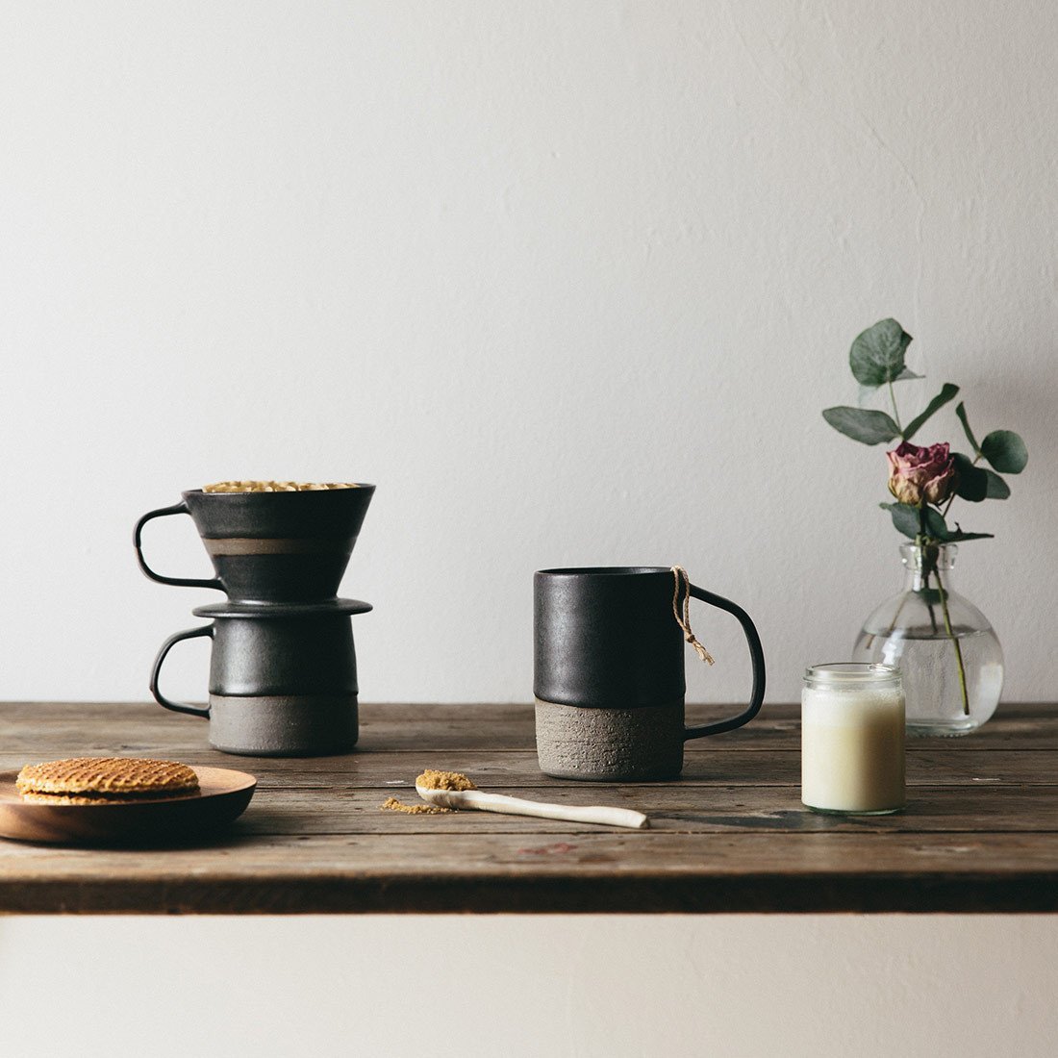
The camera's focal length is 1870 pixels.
- depth of the candle jar @ (x=853, y=739): 38.6 inches
- farther item, the waffle cookie @ (x=106, y=780) vs the clear glass bottle vase @ (x=935, y=645): The clear glass bottle vase
- the candle jar @ (x=853, y=739) aperture needed: 2.1 inches
- the clear glass bottle vase @ (x=935, y=645) width: 3.7 inches
- longest extent of the waffle cookie @ (x=106, y=780): 3.6 inches
- object width the twine string on mug @ (x=687, y=612): 0.4 inches
- the twine string on mug @ (x=687, y=612) range from camera: 41.6 inches
